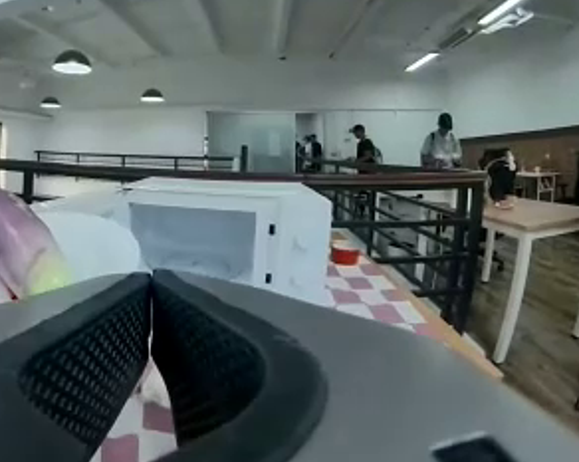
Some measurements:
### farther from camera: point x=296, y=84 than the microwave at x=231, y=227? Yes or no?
Yes

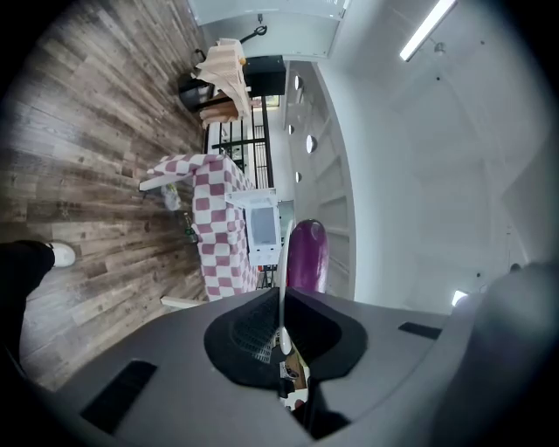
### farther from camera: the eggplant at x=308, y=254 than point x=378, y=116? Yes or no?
No

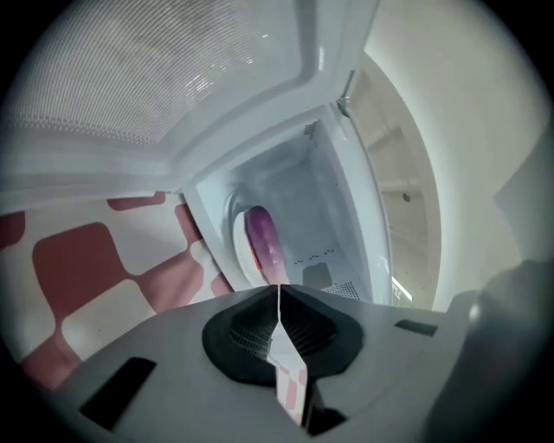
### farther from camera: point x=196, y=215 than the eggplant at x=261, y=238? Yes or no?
No

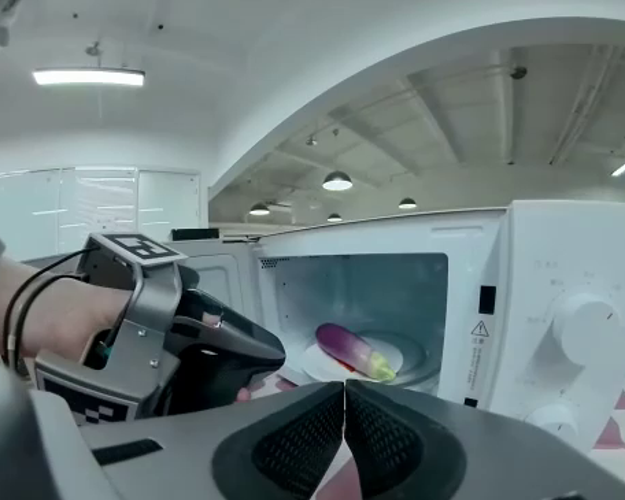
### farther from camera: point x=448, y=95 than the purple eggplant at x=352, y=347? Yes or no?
Yes

